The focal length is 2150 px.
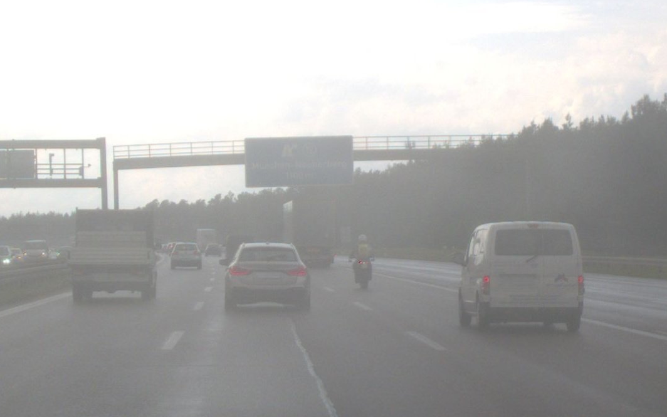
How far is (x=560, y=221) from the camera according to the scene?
111 ft

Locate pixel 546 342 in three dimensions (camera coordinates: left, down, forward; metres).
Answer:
(-3.35, 2.10, 33.94)

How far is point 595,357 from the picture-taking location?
34.0 meters

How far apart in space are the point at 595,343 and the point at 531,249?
178cm

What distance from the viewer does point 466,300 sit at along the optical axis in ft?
111

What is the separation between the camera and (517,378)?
34007 millimetres

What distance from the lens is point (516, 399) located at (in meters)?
33.9

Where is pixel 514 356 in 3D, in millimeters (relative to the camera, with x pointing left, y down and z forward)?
(-2864, 2316, 33900)

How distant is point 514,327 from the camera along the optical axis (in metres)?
34.2

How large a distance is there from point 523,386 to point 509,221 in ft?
8.51

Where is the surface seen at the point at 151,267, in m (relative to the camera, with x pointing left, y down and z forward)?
(4.41, 1.42, 51.90)

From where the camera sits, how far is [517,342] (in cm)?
3402

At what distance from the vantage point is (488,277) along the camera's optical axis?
3415cm

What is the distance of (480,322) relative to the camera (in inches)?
1339
